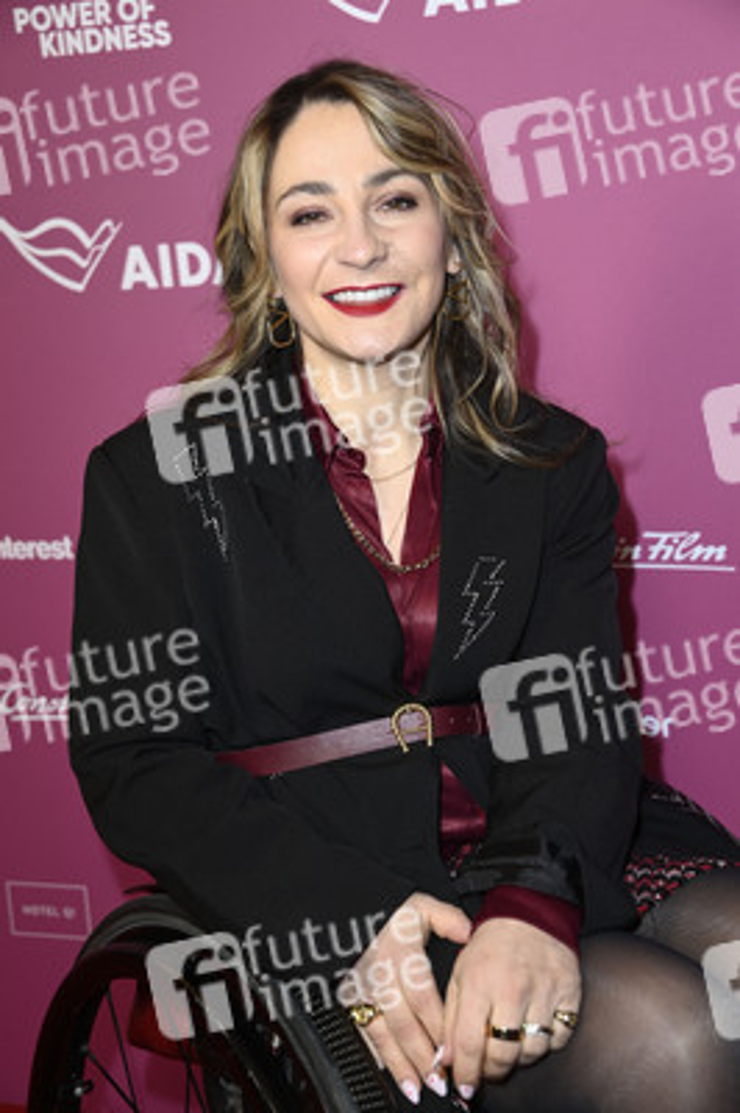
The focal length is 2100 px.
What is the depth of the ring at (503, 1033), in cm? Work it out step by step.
Endpoints: (487, 1032), (523, 1035)
Physical size ≈ 2.2 cm
Apparent size = √((523 − 487)² + (1035 − 1032)²) = 36 px
Distance = focal length × physical size ÷ apparent size = 2100 × 2.2 ÷ 36 = 128.3 cm
